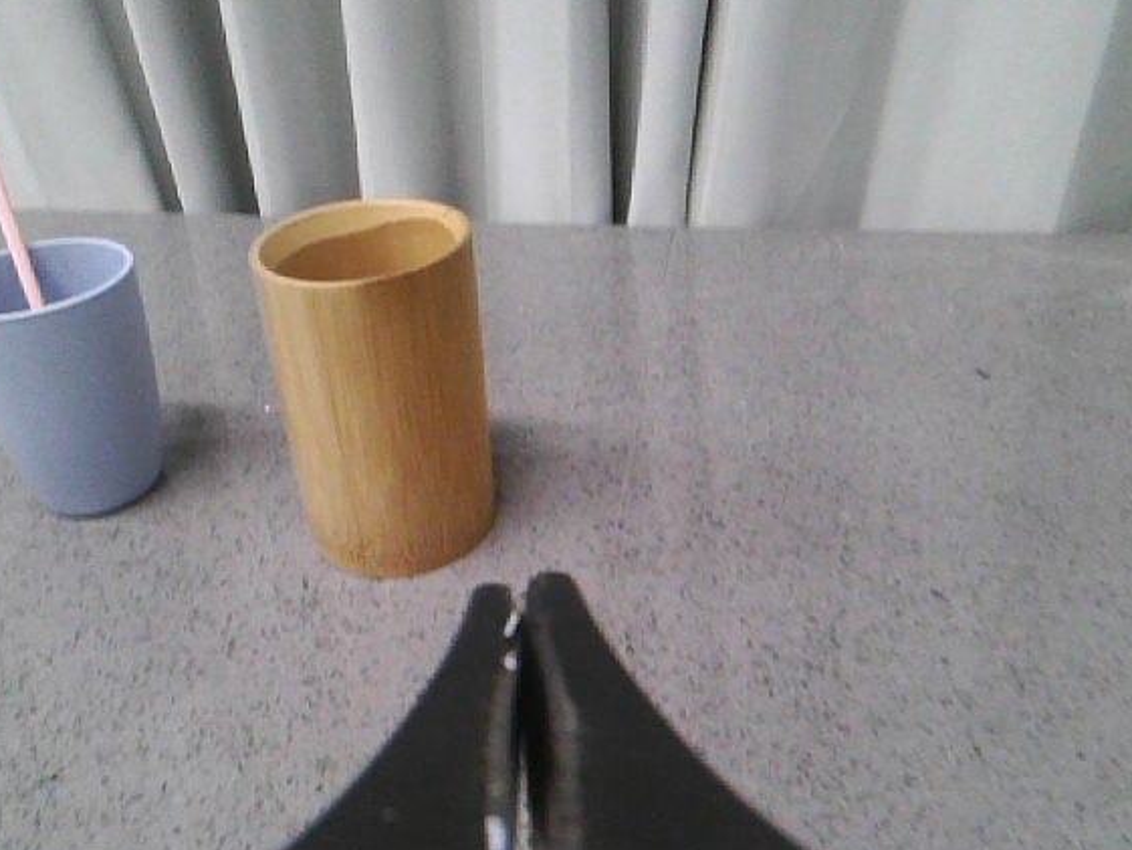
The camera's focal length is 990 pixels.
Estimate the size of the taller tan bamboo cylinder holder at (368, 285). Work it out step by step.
True span ≈ 14.8 cm
Opposite edges: (355, 200), (397, 573)
Span in pixels = √((397 - 355)² + (573 - 200)²) = 375 px
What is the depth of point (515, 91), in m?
0.682
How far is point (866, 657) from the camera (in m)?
0.345
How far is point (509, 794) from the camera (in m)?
0.071
